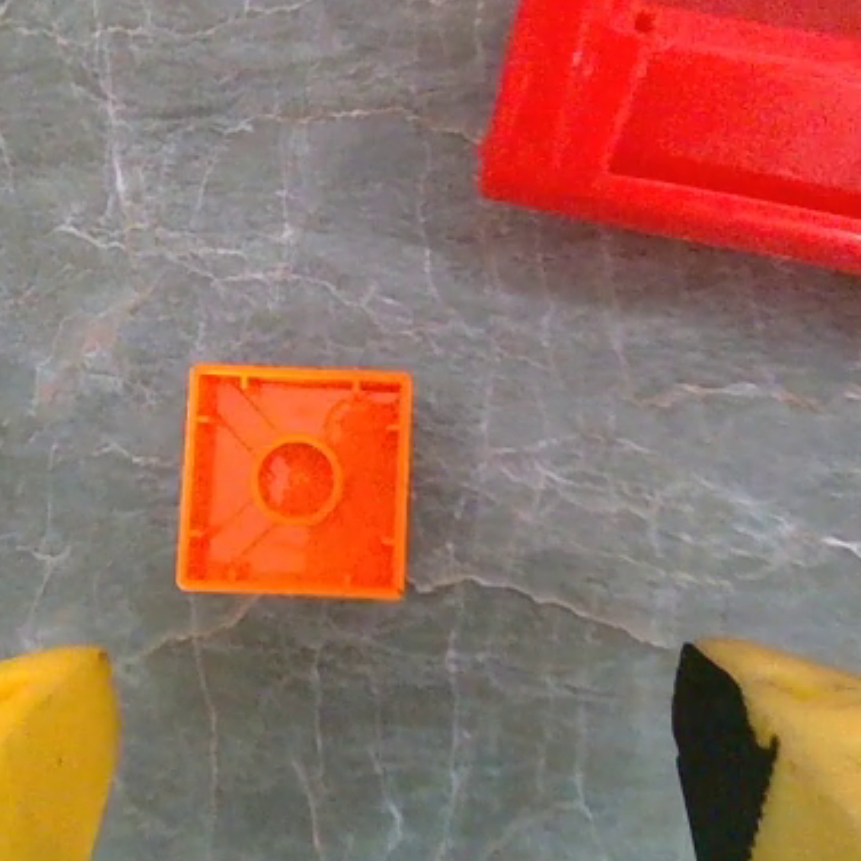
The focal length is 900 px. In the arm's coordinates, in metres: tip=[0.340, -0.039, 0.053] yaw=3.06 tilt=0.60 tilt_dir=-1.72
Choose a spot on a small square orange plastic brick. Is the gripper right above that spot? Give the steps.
Small square orange plastic brick: at (298, 480)
Where the gripper would land: (372, 627)
Offset right in the picture ~ -0.011 m
Offset up in the picture ~ 0.022 m
Picture right, in the arm's axes = (cos(yaw), sin(yaw)) = (cos(3.06), sin(3.06)) = (-0.997, 0.082)
Picture up, in the arm's axes = (-sin(yaw), cos(yaw)) = (-0.082, -0.997)
Move = offset right * picture right + offset up * picture up = -0.011 * (-0.997, 0.082) + 0.022 * (-0.082, -0.997) = (0.009, -0.023) m
Target = tip + move = (0.340, -0.039) + (0.009, -0.023) = (0.349, -0.062) m
Distance to move = sqrt(0.009**2 + (-0.023)**2) = 0.025 m
Lined up (within 0.02 m)? 0.025 >= 0.02, so no
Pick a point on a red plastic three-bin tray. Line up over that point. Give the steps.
Red plastic three-bin tray: at (565, 83)
Where the gripper would land: (372, 627)
Offset right in the picture ~ 0.022 m
Offset up in the picture ~ 0.067 m
Picture right, in the arm's axes = (cos(yaw), sin(yaw)) = (cos(3.06), sin(3.06)) = (-0.997, 0.082)
Picture up, in the arm's axes = (-sin(yaw), cos(yaw)) = (-0.082, -0.997)
Move = offset right * picture right + offset up * picture up = 0.022 * (-0.997, 0.082) + 0.067 * (-0.082, -0.997) = (-0.027, -0.065) m
Target = tip + move = (0.340, -0.039) + (-0.027, -0.065) = (0.313, -0.104) m
Distance to move = sqrt((-0.027)**2 + (-0.065)**2) = 0.070 m
Lined up before moving (within 0.02 m)? 0.070 >= 0.02, so no
